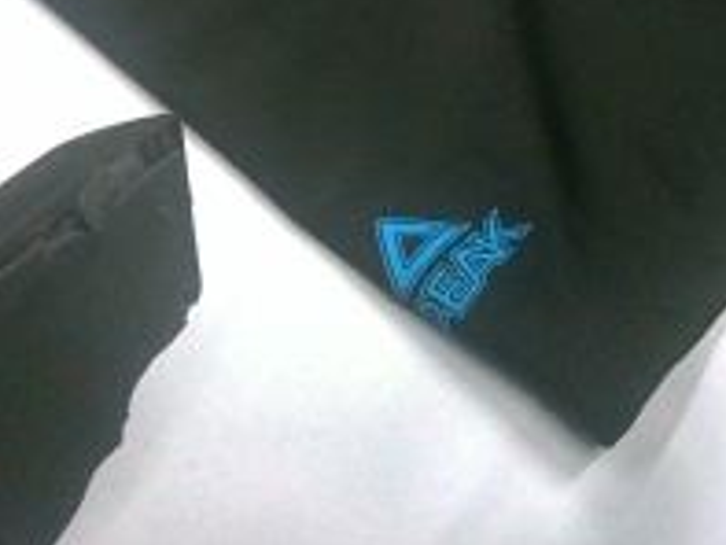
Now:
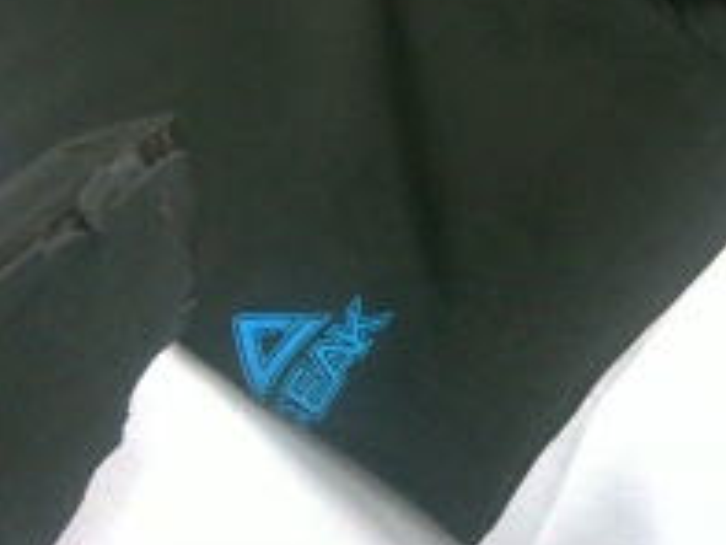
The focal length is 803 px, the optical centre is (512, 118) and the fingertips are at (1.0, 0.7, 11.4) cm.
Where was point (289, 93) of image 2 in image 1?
[421, 23]
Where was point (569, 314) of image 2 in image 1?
[698, 245]
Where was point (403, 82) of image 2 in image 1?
[531, 21]
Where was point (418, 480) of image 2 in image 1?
[554, 381]
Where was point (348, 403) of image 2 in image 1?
[488, 304]
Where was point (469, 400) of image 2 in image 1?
[605, 310]
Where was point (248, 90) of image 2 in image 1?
[382, 17]
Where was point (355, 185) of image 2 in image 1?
[488, 110]
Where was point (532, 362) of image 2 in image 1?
[664, 282]
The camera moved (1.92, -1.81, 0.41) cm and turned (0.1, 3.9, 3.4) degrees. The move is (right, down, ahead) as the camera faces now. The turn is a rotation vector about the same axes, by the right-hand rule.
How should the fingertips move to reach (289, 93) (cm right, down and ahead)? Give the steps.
Same point in image 1: (421, 23)
Lens distortion: small
Corrected for the turn = (421, 23) rotated by (-0.1, -3.9, -3.4) degrees = (360, 31)
Disparity in x = 360 - 289 = 71 px
Pixels from centre = 360 - 512 = -152 px
Depth = (focal length × move right - pixels from centre × move ahead) / disparity = (803 × 1.92 - (-152) × 0.41) / 71 = (1541.76 - (-62.32)) / 71 = 1604.08 / 71 = 22.6 cm
Right of the camera = (x - centre x) × depth / focal length = (289 - 512) × 22.6 / 803 = -6.3 cm
Down from the camera = (y - centre y) × depth / focal length = (93 - 118) × 22.6 / 803 = -0.7 cm
Offset = (right, down, depth) - fingertips = (-6.3, -0.7, 22.6) - (1.0, 0.7, 11.4) = (-7.3, -1.4, 11.2) cm
Would the fingertips close on that exact spot? no
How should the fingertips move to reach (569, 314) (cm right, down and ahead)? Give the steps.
Same point in image 1: (698, 245)
Lens distortion: small
Corrected for the turn = (698, 245) rotated by (-0.1, -3.9, -3.4) degrees = (648, 235)
Disparity in x = 648 - 569 = 79 px
Pixels from centre = 648 - 512 = 136 px
Depth = (focal length × move right - pixels from centre × move ahead) / disparity = (803 × 1.92 - 136 × 0.41) / 79 = (1541.76 - 55.76) / 79 = 1486 / 79 = 18.8 cm
Right of the camera = (x - centre x) × depth / focal length = (569 - 512) × 18.8 / 803 = 1.3 cm
Down from the camera = (y - centre y) × depth / focal length = (314 - 118) × 18.8 / 803 = 4.6 cm
Offset = (right, down, depth) - fingertips = (1.3, 4.6, 18.8) - (1.0, 0.7, 11.4) = (0.3, 3.9, 7.4) cm
Would the fingertips close on that exact spot? no
